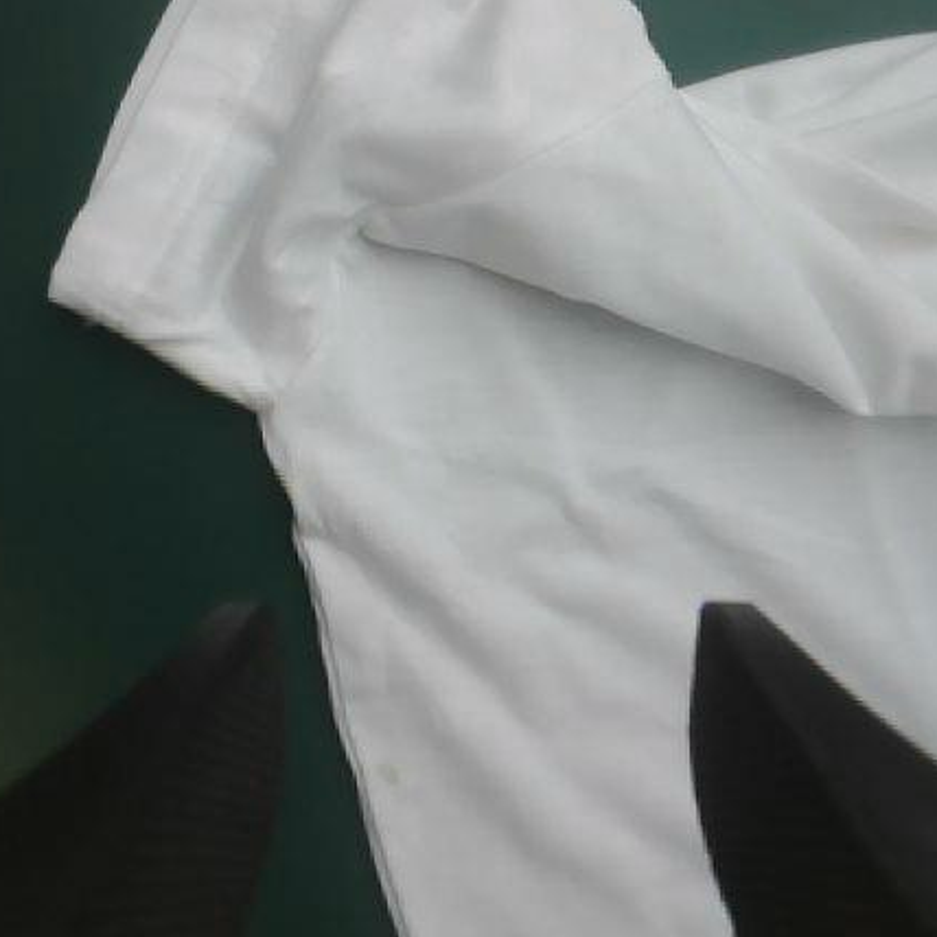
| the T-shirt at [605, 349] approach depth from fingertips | 18.7 cm |
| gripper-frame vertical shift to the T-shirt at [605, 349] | down 2.4 cm |
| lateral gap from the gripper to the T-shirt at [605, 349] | right 3.4 cm |
